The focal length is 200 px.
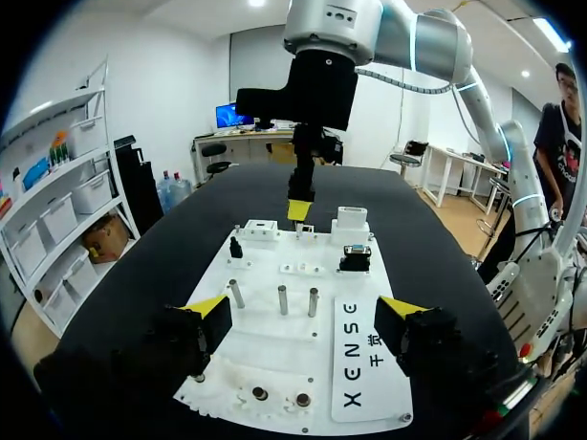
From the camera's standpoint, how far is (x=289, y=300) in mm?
216

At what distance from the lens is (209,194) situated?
1.761 feet

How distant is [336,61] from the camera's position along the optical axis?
140 millimetres

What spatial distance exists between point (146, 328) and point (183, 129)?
2.653 m

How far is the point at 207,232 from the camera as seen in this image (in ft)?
1.194

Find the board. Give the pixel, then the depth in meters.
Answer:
[301,375], 0.135 meters

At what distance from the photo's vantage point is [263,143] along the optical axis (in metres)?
2.854

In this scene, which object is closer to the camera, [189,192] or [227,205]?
[227,205]

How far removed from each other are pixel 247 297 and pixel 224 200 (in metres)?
0.335

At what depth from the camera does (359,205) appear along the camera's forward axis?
45.6cm

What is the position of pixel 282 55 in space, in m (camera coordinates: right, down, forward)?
(-0.211, -2.654, 2.459)

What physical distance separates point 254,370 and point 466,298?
11.08 inches

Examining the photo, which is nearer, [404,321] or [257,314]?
[404,321]

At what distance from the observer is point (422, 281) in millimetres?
232

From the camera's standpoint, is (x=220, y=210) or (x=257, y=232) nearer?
(x=257, y=232)

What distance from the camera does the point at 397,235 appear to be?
0.336m

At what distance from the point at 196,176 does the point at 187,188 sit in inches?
33.07

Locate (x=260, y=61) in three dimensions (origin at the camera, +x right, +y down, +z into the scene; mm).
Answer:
(-578, -2630, 2556)
